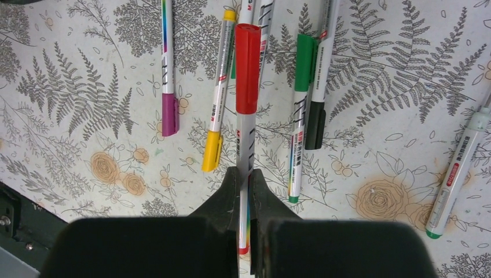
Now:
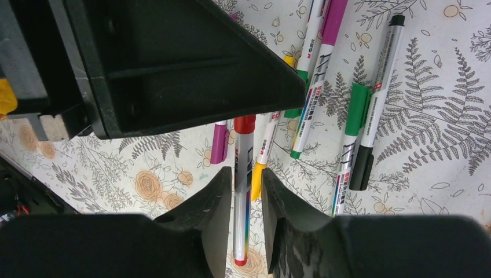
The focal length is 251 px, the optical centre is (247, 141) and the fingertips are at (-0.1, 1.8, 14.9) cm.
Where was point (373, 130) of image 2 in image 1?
[322, 83]
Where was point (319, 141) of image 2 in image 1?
[271, 101]
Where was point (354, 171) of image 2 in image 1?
[308, 130]
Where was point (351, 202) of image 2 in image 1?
[309, 163]
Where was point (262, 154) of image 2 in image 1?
[212, 120]
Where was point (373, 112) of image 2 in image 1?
[320, 63]
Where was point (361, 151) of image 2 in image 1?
[312, 107]
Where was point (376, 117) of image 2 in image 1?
[324, 69]
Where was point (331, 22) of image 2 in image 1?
out of view
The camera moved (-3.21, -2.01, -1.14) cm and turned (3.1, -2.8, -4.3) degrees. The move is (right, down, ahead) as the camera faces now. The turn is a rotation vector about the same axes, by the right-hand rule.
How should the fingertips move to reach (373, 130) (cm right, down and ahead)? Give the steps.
Match in image 1: (322, 83)
Lens distortion: small
Corrected for the turn = (322, 83) rotated by (-3.1, 2.8, 4.3) degrees = (338, 103)
Parallax in x = 338 - 373 = -35 px
Pixels from centre = 338 - 247 = 91 px
Depth = (focal length · move right - pixels from centre · move ahead) / parallax = (251 · (-3.21) - 91 · (-1.14)) / (-35) = (-805.71 - (-103.74)) / (-35) = -701.97 / (-35) = 20.1 cm
Right of the camera = (x - centre x) · depth / focal length = (373 - 247) · 20.1 / 251 = 10.1 cm
Down from the camera = (y - centre y) · depth / focal length = (130 - 141) · 20.1 / 251 = -0.9 cm
Offset = (right, down, depth) - fingertips = (10.1, -0.9, 20.1) - (-0.1, 1.8, 14.9) = (10.2, -2.7, 5.2) cm
Between the fingers? no
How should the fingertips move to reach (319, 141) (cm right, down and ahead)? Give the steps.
Match in image 1: (271, 101)
Lens distortion: small
Corrected for the turn = (271, 101) rotated by (-3.1, 2.8, 4.3) degrees = (286, 117)
Parallax in x = 286 - 319 = -33 px
Pixels from centre = 286 - 247 = 39 px
Depth = (focal length · move right - pixels from centre · move ahead) / parallax = (251 · (-3.21) - 39 · (-1.14)) / (-33) = (-805.71 - (-44.46)) / (-33) = -761.25 / (-33) = 23.1 cm
Right of the camera = (x - centre x) · depth / focal length = (319 - 247) · 23.1 / 251 = 6.6 cm
Down from the camera = (y - centre y) · depth / focal length = (141 - 141) · 23.1 / 251 = 0.0 cm
Offset = (right, down, depth) - fingertips = (6.6, 0.0, 23.1) - (-0.1, 1.8, 14.9) = (6.7, -1.8, 8.2) cm
Between the fingers? no
